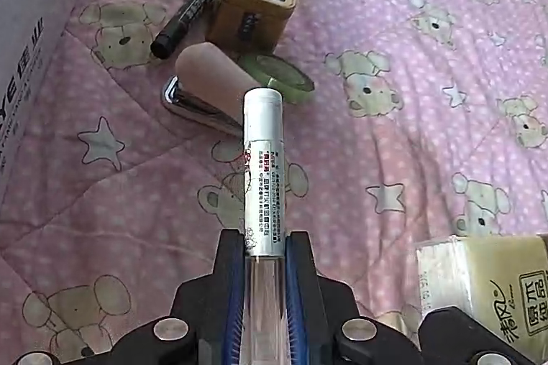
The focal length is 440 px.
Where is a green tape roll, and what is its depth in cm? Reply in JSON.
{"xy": [272, 72], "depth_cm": 27.0}
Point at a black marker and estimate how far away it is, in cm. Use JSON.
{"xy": [176, 29], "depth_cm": 26.3}
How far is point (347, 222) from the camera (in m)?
0.251
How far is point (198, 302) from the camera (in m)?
0.090
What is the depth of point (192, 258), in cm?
21.3
